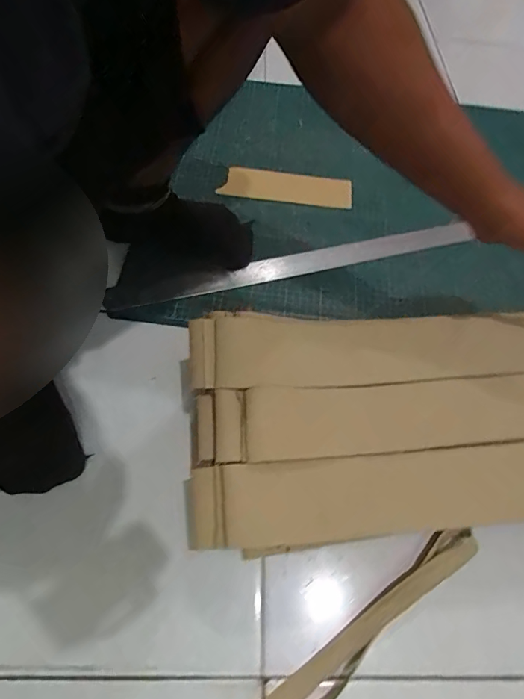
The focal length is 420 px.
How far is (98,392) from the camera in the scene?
51.8 cm

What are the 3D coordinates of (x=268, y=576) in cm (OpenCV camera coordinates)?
(0.7, 23.5, 43.0)

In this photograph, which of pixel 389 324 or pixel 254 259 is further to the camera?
pixel 254 259

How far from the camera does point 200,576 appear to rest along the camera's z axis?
427mm

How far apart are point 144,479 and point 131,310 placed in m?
0.233

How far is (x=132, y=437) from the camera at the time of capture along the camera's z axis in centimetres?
49.0

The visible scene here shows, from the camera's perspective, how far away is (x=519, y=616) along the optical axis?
417 mm

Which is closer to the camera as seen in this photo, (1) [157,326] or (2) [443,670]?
(2) [443,670]

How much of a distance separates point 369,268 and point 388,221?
10.6 cm

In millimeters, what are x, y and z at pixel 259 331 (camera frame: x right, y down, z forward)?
(-3, -19, 436)

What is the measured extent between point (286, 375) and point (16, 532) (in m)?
0.326

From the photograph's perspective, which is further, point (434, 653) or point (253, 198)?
point (253, 198)

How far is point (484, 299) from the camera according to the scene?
606 mm

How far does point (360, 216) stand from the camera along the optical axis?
2.251 ft

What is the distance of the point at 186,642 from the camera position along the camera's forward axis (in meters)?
0.394

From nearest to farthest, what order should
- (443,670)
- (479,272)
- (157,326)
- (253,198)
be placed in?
(443,670)
(157,326)
(479,272)
(253,198)

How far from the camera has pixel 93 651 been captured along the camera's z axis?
0.388 meters

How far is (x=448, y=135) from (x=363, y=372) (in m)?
0.229

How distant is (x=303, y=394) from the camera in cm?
41.5

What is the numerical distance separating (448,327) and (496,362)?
62 mm

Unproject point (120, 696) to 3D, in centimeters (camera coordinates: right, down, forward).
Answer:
(-12.7, 31.1, 37.3)

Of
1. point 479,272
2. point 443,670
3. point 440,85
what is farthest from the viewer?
point 479,272

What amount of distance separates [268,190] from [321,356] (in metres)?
0.388
